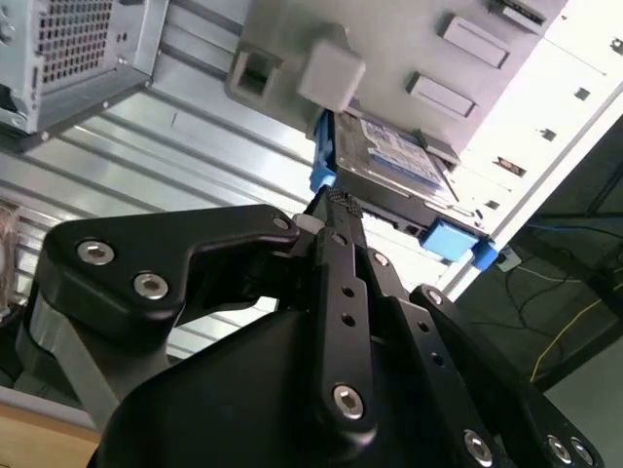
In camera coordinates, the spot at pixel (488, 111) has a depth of 13.0 inches.
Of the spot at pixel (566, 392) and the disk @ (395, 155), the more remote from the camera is the spot at pixel (566, 392).
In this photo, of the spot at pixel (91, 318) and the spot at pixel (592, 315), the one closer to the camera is the spot at pixel (91, 318).
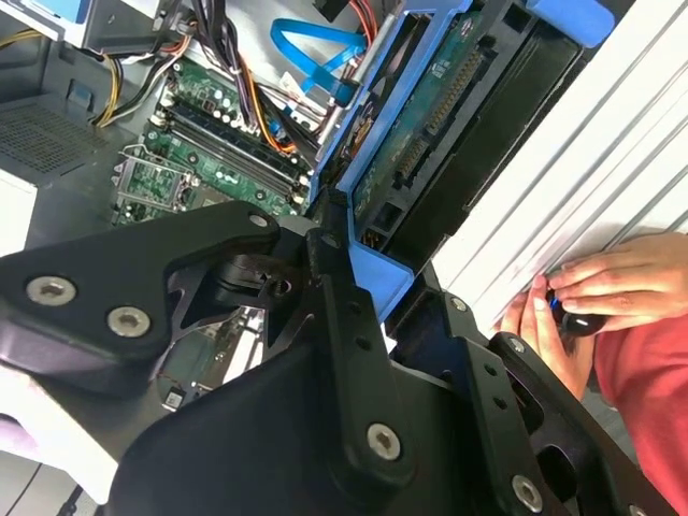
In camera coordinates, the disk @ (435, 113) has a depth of 4.6 inches.
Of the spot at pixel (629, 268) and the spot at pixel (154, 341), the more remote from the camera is the spot at pixel (629, 268).
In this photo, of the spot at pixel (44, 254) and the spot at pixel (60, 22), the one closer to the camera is the spot at pixel (44, 254).
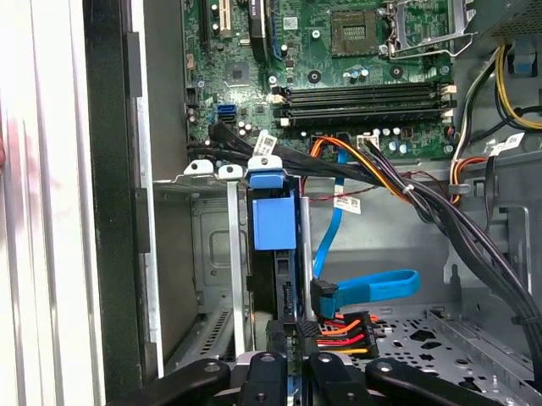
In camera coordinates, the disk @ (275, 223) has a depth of 6.8 inches.
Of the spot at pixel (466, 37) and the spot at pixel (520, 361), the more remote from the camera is the spot at pixel (466, 37).
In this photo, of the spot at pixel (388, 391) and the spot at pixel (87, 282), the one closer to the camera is the spot at pixel (388, 391).
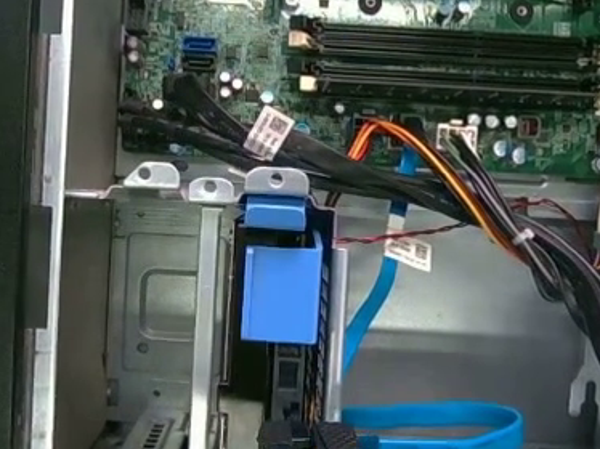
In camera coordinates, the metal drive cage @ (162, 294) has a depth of 12.9 inches.
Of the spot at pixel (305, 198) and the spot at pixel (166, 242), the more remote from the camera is the spot at pixel (166, 242).
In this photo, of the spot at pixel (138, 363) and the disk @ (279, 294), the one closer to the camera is the disk @ (279, 294).
